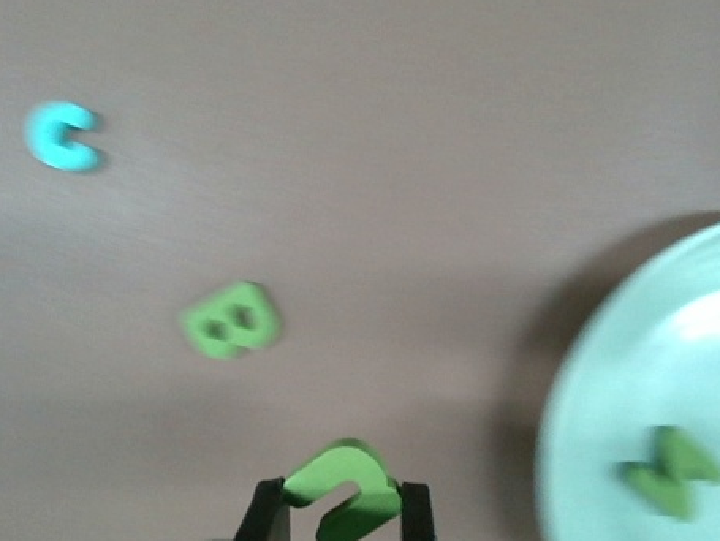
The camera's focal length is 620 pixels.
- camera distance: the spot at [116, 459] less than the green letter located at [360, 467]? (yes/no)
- no
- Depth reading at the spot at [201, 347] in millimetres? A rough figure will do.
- About 248 mm.
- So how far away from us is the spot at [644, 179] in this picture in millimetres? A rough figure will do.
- The depth is 247 mm.
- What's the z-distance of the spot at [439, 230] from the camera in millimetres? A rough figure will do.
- Its depth is about 247 mm.
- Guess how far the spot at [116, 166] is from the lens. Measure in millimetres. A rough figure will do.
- I'd estimate 246 mm.
